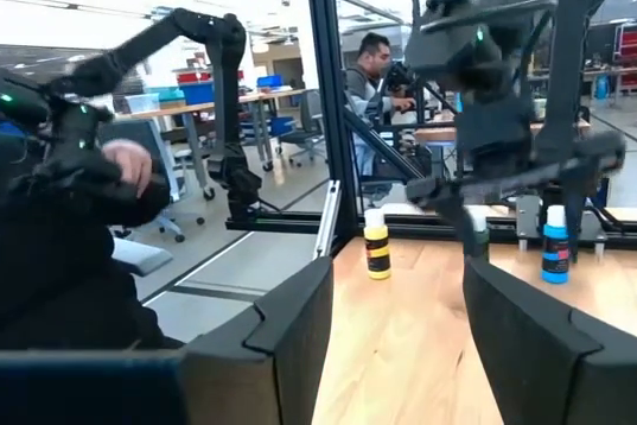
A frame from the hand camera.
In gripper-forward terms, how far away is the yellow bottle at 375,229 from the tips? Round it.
Roughly 16 inches ahead of the tips.
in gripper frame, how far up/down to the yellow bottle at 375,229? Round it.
You'd move 6 inches down.
